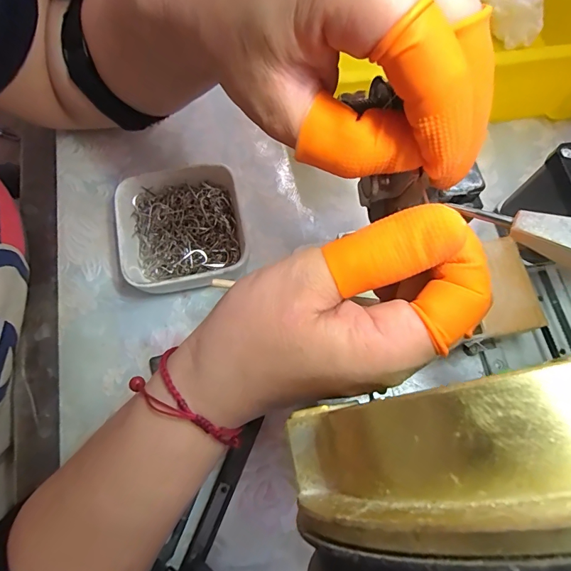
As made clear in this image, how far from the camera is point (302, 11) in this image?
0.330 feet

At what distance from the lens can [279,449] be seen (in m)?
0.241

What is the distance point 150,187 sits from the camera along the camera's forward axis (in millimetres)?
272

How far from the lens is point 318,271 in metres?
0.127

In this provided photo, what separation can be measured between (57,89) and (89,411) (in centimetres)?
19.9

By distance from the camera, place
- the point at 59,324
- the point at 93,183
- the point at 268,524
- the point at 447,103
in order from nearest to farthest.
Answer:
the point at 447,103
the point at 268,524
the point at 59,324
the point at 93,183

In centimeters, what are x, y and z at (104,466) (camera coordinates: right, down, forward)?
(-6.6, 6.6, 14.4)

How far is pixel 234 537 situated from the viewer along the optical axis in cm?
22.4

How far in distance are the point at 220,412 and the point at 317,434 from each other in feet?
0.142

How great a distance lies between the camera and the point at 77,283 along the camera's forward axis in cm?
27.2

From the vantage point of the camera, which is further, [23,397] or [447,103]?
[23,397]

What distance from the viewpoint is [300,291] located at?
0.409 feet

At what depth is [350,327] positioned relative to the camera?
0.408 ft

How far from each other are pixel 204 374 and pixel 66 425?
0.527ft

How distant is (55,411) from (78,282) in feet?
0.277

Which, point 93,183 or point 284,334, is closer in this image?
point 284,334

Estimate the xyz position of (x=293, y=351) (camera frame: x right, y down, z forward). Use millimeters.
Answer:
(3, 20, 123)

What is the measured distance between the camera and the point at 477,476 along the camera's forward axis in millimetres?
70

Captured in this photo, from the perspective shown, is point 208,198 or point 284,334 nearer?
point 284,334

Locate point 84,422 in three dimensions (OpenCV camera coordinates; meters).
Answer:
(-0.123, 0.084, 0.244)

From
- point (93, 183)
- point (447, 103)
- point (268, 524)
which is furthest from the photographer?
point (93, 183)
